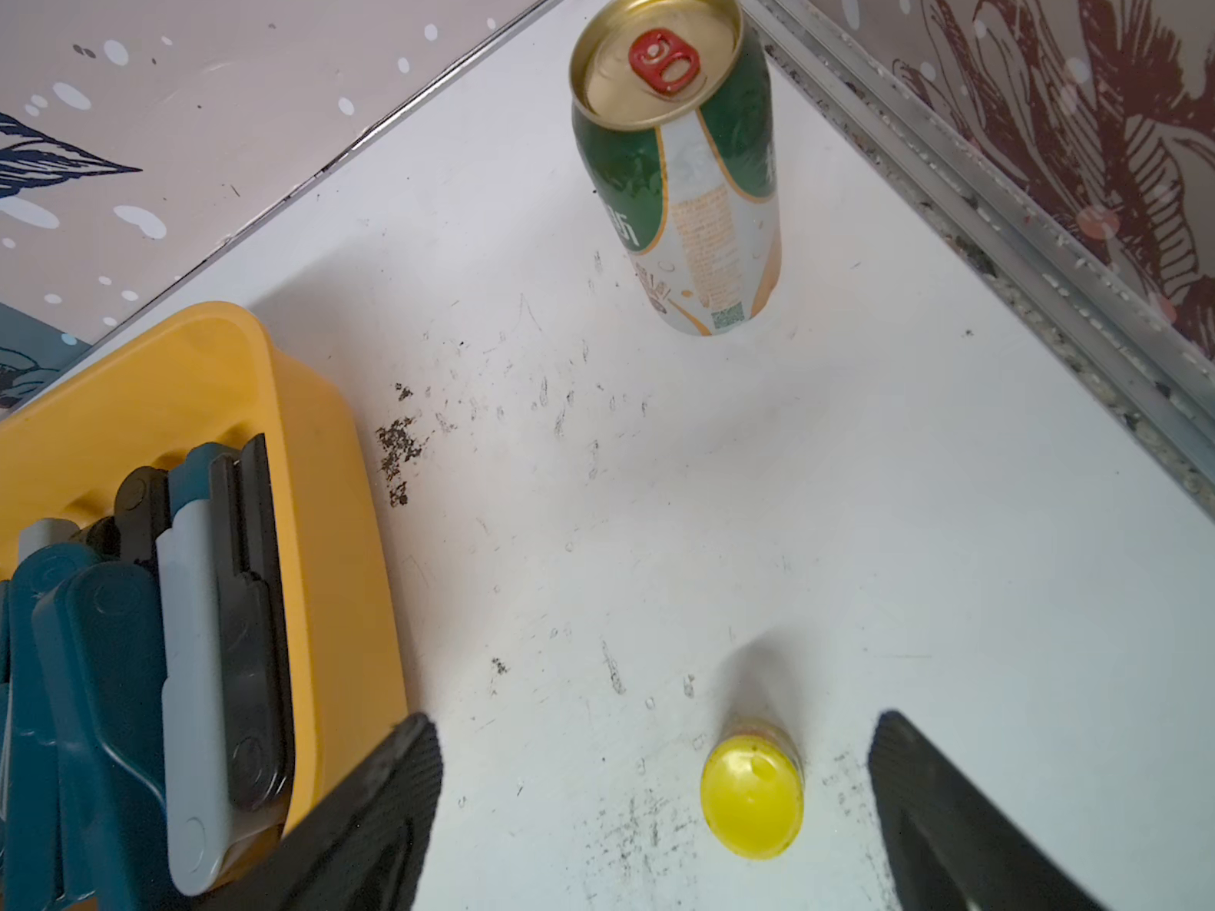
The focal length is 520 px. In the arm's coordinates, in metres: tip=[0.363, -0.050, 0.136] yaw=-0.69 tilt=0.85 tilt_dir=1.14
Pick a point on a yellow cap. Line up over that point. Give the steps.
Yellow cap: pixel (753, 778)
Where the gripper would land: (745, 688)
Error right in the image ≈ 0.006 m
Error up in the image ≈ -0.023 m
Image right, in the arm's axes = (cos(yaw), sin(yaw)) = (cos(-0.69), sin(-0.69)) = (0.771, -0.637)
Image up, in the arm's axes = (-sin(yaw), cos(yaw)) = (0.637, 0.771)
Move = error right × image right + error up × image up = 0.006 × (0.771, -0.637) + (-0.023) × (0.637, 0.771) = (-0.010, -0.022) m
Goal = tip + move = (0.363, -0.050) + (-0.010, -0.022) = (0.353, -0.072) m
Length of the move = √((-0.010)² + (-0.022)²) = 0.024 m
Lined up before moving (within 0.02 m)? 0.024 ≥ 0.02, so no
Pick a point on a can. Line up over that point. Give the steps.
Can: pixel (670, 80)
Where the gripper would land: (745, 688)
Error right in the image ≈ 0.003 m
Error up in the image ≈ 0.160 m
Image right, in the arm's axes = (cos(yaw), sin(yaw)) = (cos(-0.69), sin(-0.69)) = (0.771, -0.637)
Image up, in the arm's axes = (-sin(yaw), cos(yaw)) = (0.637, 0.771)
Move = error right × image right + error up × image up = 0.003 × (0.771, -0.637) + 0.160 × (0.637, 0.771) = (0.104, 0.121) m
Goal = tip + move = (0.363, -0.050) + (0.104, 0.121) = (0.467, 0.071) m
Length of the move = √(0.104² + 0.121²) = 0.160 m
Lined up before moving (within 0.02 m)? 0.160 ≥ 0.02, so no
